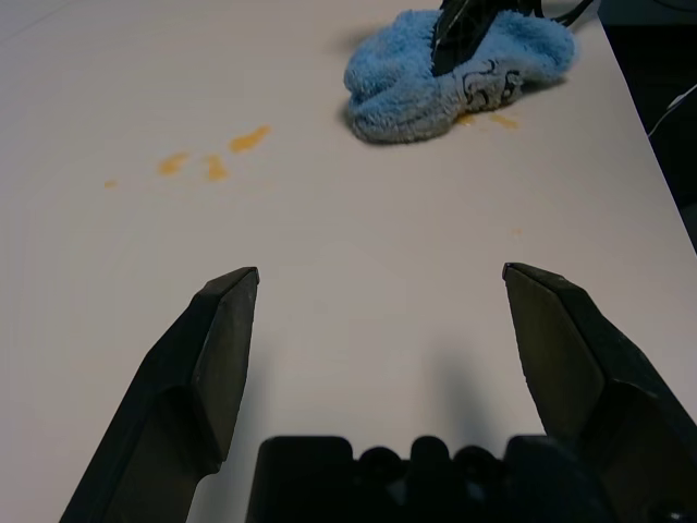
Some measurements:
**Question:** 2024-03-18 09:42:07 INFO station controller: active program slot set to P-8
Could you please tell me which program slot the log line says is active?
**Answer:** Program slot P-8

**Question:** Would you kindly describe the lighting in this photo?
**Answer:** The lighting is rather dim and soft, with faint shadows on the surface.

**Question:** Please determine whether pixel column 186, row 352 is closer to the camera than the rag near column 414, row 93. True or false?
**Answer:** True

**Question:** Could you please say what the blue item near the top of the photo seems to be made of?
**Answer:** It seems to be made of a soft, fluffy fabric, like a plush or microfibre cloth.

**Question:** How far into the scene is pixel column 341, row 59, counting from the camera?
**Answer:** 37 cm

**Question:** How far from the camera would you say pixel column 163, row 439 is?
**Answer:** 8 cm

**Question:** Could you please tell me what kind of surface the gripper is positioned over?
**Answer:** It is over a plain, smooth, pale surface that looks like a tabletop.

**Question:** distance from camera to pixel column 627, row 411?
**Answer:** 8 cm

